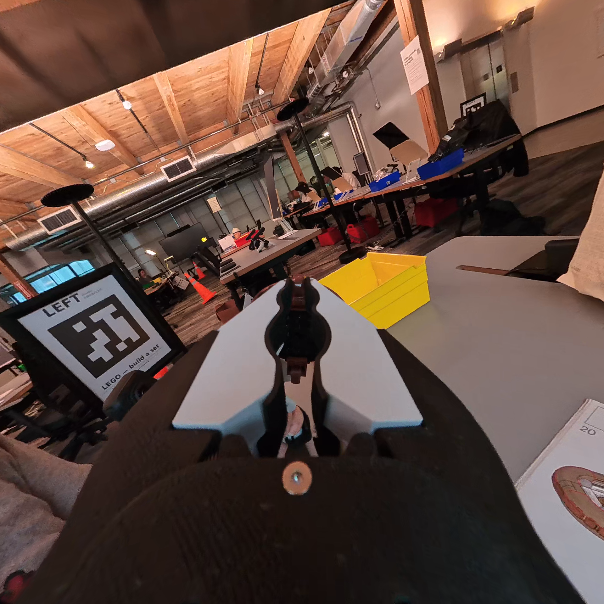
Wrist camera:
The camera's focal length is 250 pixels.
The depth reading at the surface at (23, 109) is 1.94m.
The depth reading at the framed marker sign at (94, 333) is 0.62m.
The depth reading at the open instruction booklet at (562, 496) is 0.21m.
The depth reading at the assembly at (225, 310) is 2.99m.
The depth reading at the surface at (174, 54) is 2.10m.
